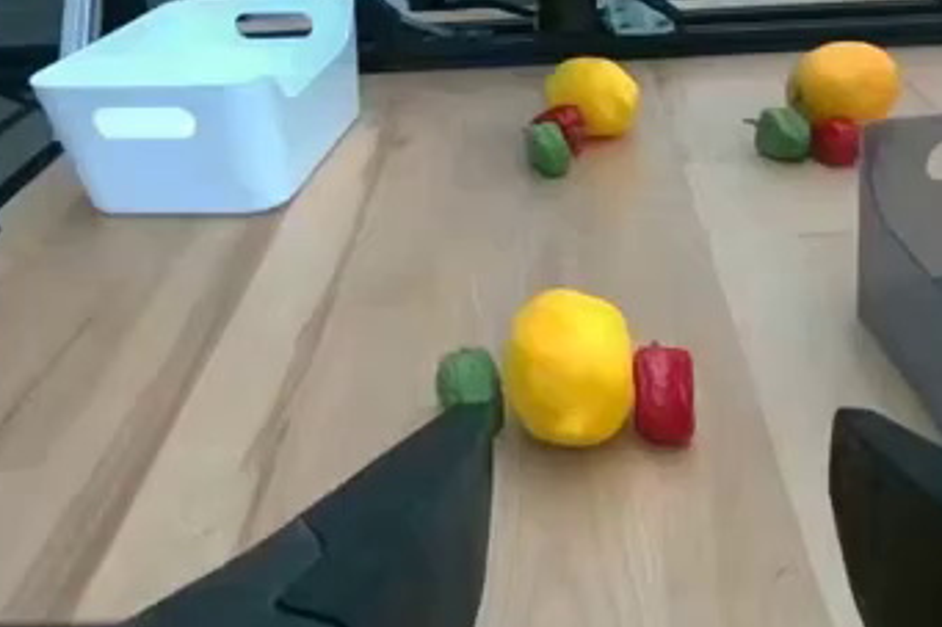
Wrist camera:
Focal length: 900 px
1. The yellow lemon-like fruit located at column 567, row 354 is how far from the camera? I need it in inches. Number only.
12.4
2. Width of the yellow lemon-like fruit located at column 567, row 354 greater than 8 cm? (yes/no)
No.
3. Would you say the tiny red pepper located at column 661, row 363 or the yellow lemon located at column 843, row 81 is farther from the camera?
yellow lemon
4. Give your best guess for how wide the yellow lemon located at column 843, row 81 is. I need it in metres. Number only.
0.049
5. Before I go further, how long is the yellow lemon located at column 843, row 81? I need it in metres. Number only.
0.069
